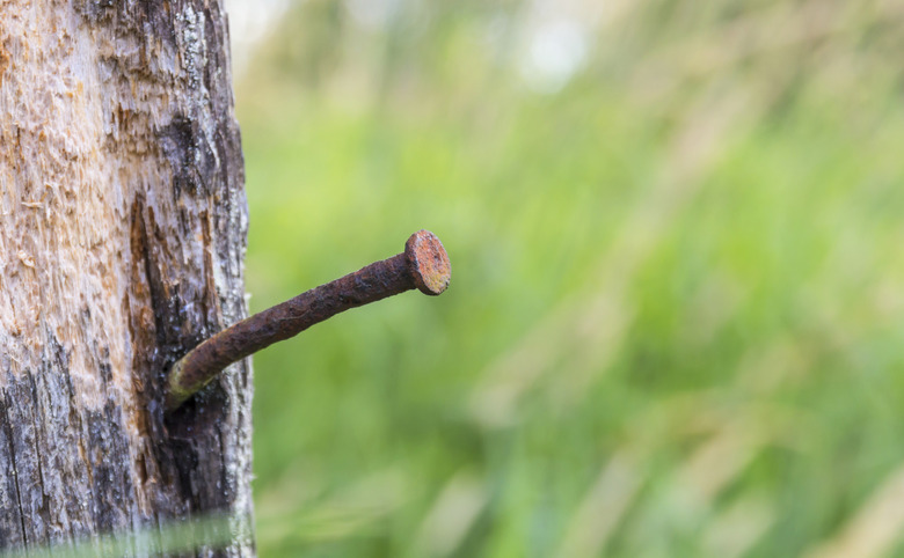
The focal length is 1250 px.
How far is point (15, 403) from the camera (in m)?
0.20
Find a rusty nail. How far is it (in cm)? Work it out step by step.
Position in the image: (312, 311)
Opposite edges: (168, 379), (444, 249)
Apparent size = sqrt((444 - 168)^2 + (379 - 249)^2) = 305 px
Real size ≈ 4.7 cm
Depth = focal length * real size / apparent size = 1250 * 4.7 / 305 = 19.3 cm
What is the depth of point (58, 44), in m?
0.20
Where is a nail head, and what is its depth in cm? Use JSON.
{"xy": [428, 263], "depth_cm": 18.9}
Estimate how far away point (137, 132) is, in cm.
20.8
